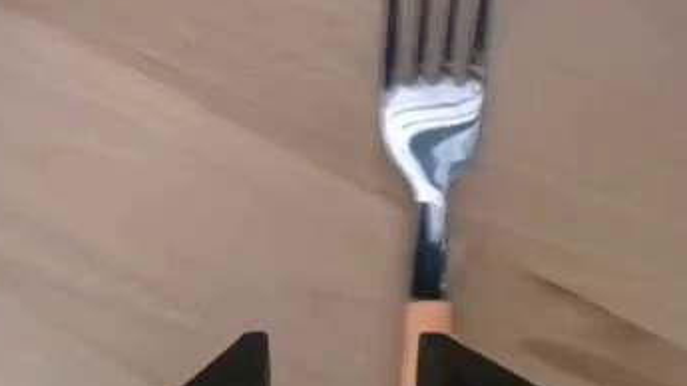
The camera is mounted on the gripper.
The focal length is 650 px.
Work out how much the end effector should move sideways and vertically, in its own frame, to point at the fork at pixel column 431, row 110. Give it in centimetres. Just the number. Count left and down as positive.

[-2.1, -3.4]

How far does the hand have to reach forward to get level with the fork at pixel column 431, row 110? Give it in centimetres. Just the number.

5.1

